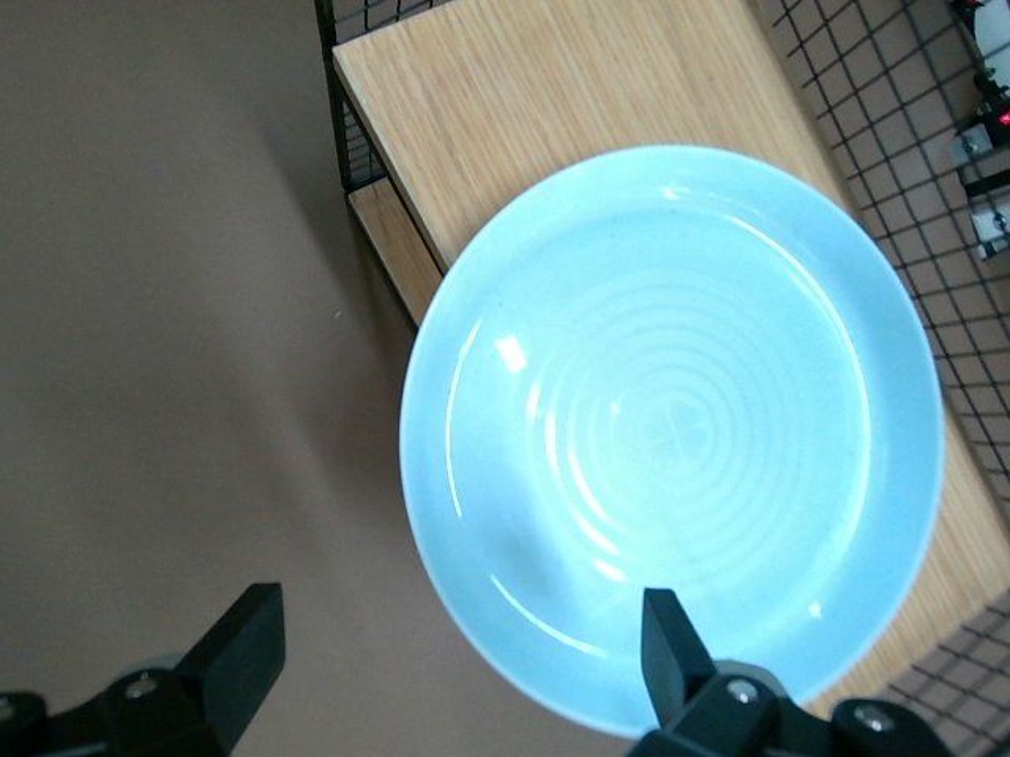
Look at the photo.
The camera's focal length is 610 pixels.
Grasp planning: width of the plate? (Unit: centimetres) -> approx. 18.1 centimeters
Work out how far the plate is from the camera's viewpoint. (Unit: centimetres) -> approx. 20.6 centimeters
